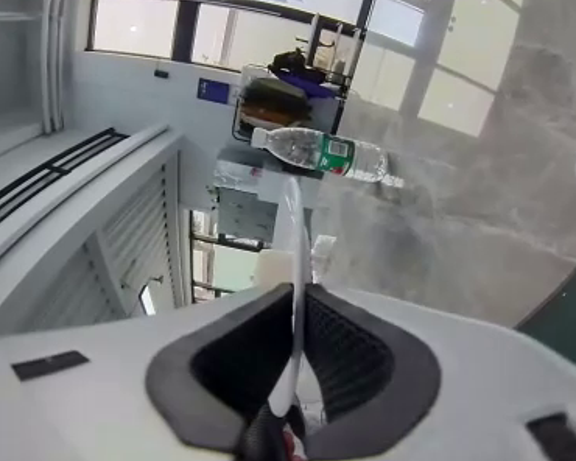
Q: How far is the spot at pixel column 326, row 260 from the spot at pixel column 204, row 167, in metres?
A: 3.649 m.
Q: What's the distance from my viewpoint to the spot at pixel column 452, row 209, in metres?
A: 0.244 m.
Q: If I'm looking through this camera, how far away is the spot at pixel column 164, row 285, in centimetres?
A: 508.5 cm.
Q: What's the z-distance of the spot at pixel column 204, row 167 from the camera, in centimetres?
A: 380.4 cm.
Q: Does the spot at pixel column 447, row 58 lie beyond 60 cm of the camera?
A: No.
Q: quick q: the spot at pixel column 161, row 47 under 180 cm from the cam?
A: No.
